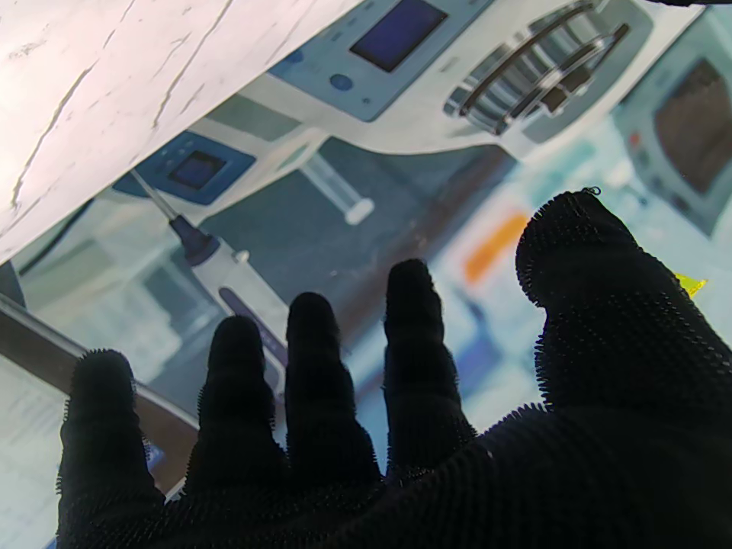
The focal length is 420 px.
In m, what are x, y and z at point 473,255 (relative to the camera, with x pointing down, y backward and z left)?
(-0.023, -0.523, -0.132)

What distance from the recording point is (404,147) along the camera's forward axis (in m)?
0.529

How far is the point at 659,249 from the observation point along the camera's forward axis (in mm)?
601

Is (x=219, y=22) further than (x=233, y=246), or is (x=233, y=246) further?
(x=233, y=246)

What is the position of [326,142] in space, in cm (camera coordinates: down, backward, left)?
(-16.2, -50.9, 4.9)

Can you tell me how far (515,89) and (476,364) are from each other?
377mm

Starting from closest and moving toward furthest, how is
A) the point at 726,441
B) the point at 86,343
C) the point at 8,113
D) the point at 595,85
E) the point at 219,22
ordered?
1. the point at 726,441
2. the point at 8,113
3. the point at 219,22
4. the point at 86,343
5. the point at 595,85

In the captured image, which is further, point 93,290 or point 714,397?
point 93,290

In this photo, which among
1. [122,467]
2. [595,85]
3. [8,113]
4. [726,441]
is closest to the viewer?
[726,441]

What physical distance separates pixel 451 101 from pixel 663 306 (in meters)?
0.548

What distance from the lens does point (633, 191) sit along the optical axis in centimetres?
60.4

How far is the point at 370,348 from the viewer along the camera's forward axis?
0.473m

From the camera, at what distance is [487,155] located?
0.553m

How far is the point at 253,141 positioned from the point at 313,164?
76mm

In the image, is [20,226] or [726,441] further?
[20,226]

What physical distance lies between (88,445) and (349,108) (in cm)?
49.2

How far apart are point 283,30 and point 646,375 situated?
0.959 feet

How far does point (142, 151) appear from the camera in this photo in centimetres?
27.4

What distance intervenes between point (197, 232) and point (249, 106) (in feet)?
0.553

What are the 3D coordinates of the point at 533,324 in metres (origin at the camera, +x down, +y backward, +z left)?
(0.062, -0.528, -0.207)

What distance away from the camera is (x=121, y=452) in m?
0.108

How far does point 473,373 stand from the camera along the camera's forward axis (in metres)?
0.498

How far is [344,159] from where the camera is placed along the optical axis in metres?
0.509
